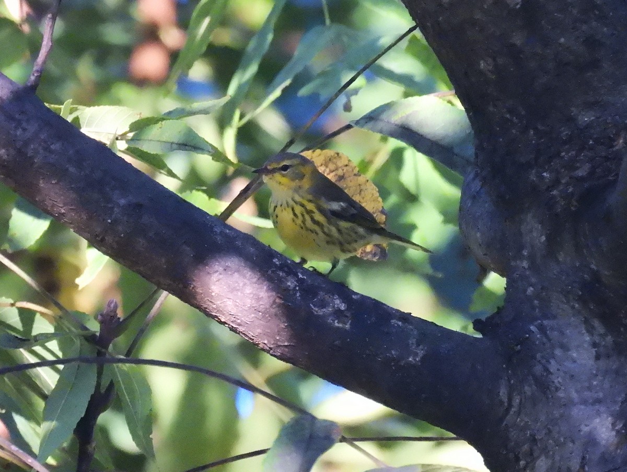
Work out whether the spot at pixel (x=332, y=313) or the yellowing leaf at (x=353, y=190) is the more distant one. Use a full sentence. Of the spot at pixel (x=332, y=313) and the yellowing leaf at (x=353, y=190), the one farther from the camera is the yellowing leaf at (x=353, y=190).
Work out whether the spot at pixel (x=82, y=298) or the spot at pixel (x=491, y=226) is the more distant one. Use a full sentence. Of the spot at pixel (x=82, y=298) and the spot at pixel (x=491, y=226), the one farther from the camera is the spot at pixel (x=82, y=298).
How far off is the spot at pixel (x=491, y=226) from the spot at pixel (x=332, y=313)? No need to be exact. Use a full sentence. The estimated distance from the spot at pixel (x=491, y=226) to the spot at pixel (x=332, y=313) is 0.10 m.
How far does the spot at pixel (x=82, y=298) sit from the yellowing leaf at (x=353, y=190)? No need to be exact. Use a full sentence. The 3D distance between the yellowing leaf at (x=353, y=190) and the spot at pixel (x=82, y=298) comes to 0.24 m.
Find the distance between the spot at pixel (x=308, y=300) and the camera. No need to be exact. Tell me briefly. The depth of the spot at pixel (x=308, y=300) is 0.47 m.
